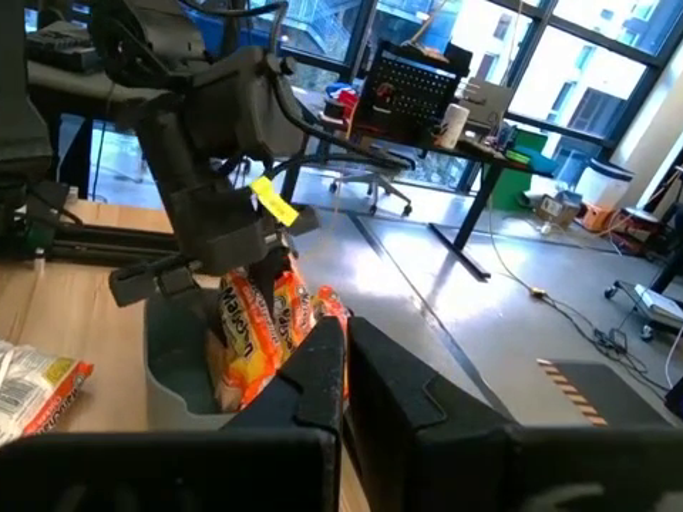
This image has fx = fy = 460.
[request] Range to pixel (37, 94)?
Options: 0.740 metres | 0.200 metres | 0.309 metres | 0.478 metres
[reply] 0.740 metres
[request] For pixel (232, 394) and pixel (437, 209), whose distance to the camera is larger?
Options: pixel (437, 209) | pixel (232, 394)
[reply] pixel (437, 209)
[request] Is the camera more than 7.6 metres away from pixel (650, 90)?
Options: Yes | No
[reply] No
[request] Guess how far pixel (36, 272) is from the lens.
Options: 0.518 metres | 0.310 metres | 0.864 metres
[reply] 0.518 metres
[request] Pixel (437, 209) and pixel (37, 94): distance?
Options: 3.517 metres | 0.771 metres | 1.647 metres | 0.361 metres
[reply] 3.517 metres
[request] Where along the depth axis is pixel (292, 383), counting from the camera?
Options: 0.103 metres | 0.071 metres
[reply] 0.071 metres
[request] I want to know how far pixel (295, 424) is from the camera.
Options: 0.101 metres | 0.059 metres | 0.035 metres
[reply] 0.059 metres
